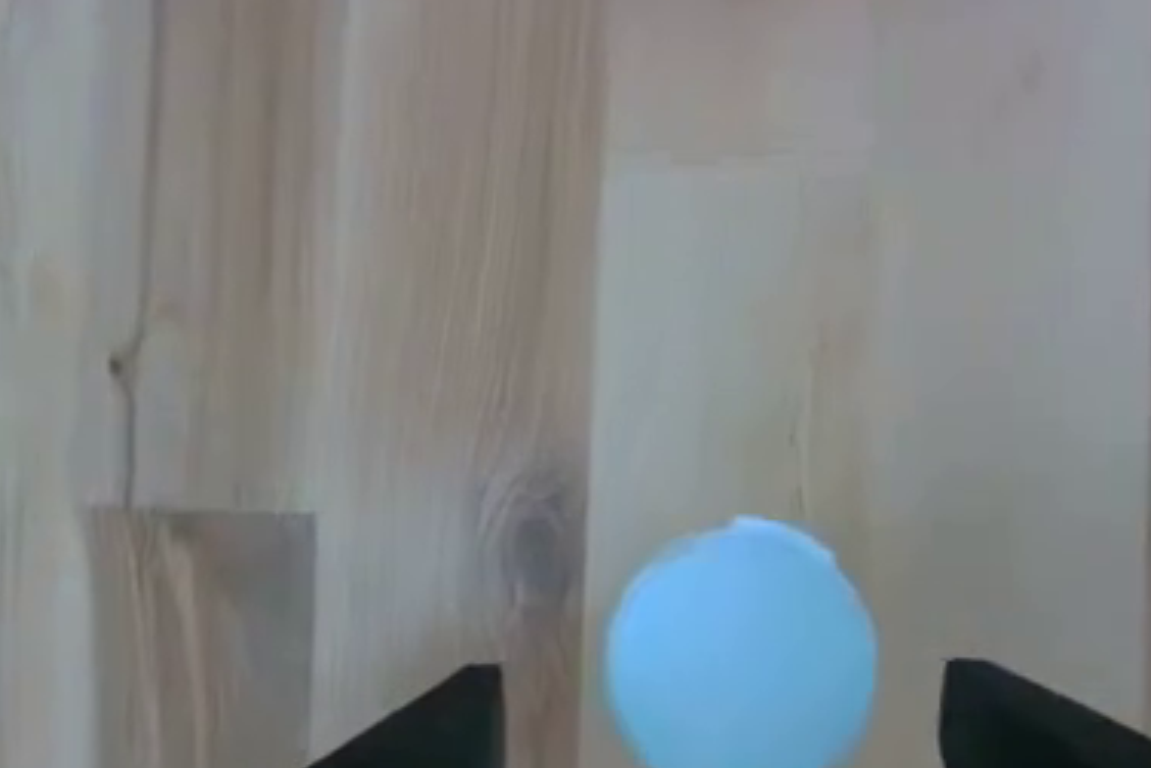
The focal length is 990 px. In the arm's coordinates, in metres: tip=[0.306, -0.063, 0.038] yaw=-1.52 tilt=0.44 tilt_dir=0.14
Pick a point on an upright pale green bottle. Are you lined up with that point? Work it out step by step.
Upright pale green bottle: at (742, 662)
Going straight down, the gripper lands at: (723, 708)
Offset right in the picture ≈ 0.001 m
Offset up in the picture ≈ 0.006 m
Picture right, in the arm's axes = (cos(yaw), sin(yaw)) = (cos(-1.52), sin(-1.52)) = (0.051, -0.999)
Picture up, in the arm's axes = (-sin(yaw), cos(yaw)) = (0.999, 0.051)
Move = offset right × picture right + offset up × picture up = 0.001 × (0.051, -0.999) + 0.006 × (0.999, 0.051) = (0.006, -0.001) m
Goal = tip + move = (0.306, -0.063) + (0.006, -0.001) = (0.312, -0.064) m
Length of the move = √(0.006² + (-0.001)²) = 0.006 m
Lined up (within 0.02 m)? 0.006 < 0.02, so yes
